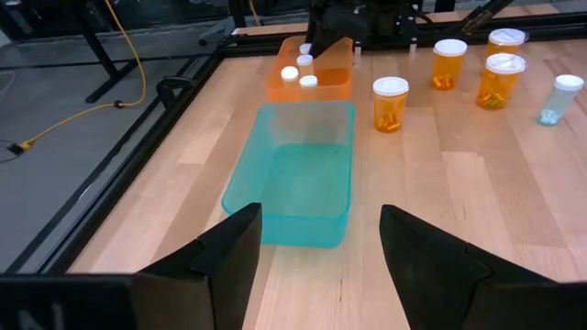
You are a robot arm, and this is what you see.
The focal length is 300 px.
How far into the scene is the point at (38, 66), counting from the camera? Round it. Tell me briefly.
The point at (38, 66) sits about 326 centimeters away.
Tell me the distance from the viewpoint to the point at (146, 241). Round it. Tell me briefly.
Maybe 36 centimeters.
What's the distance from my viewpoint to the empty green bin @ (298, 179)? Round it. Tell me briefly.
I'd estimate 39 centimeters.
